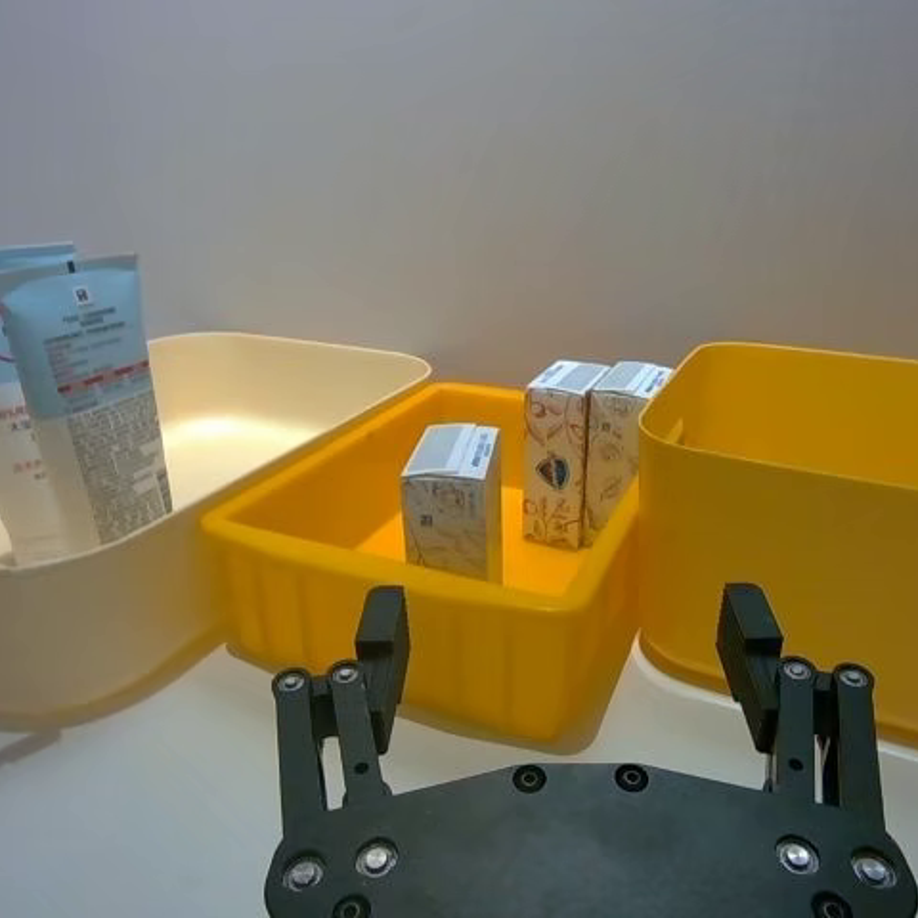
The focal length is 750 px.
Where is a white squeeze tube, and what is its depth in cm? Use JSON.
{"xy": [77, 333], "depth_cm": 33.9}
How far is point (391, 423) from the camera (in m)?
0.466
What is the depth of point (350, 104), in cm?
51.8
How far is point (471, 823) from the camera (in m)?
0.114
